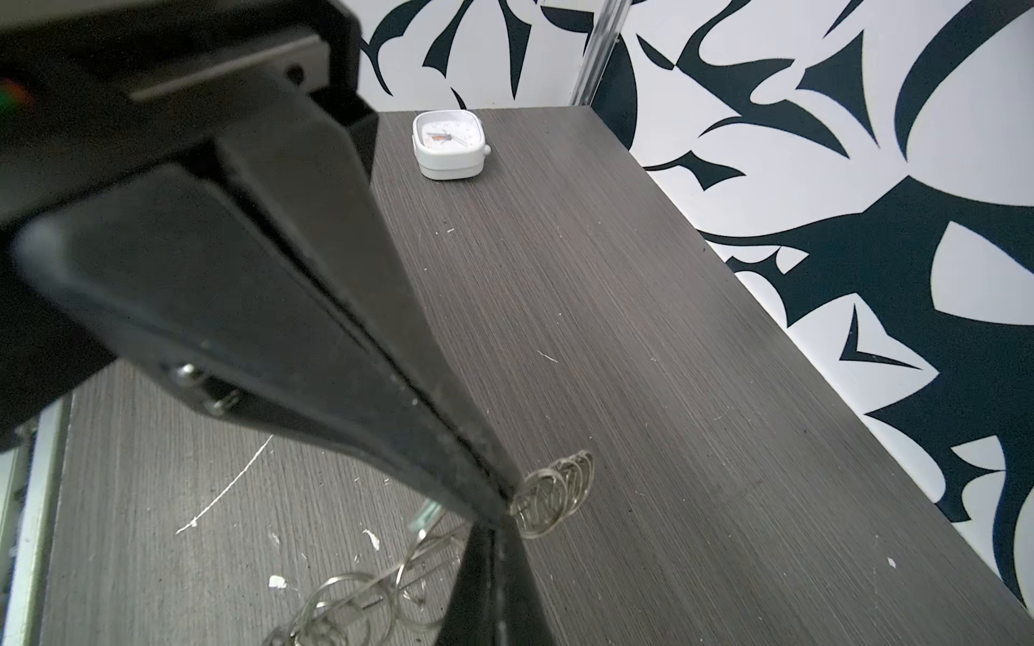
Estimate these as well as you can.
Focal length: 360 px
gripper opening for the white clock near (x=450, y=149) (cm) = 9.2
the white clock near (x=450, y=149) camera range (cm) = 45.9
